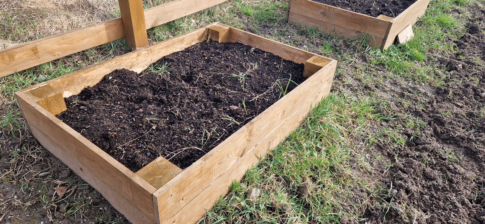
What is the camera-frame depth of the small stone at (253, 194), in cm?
237.7
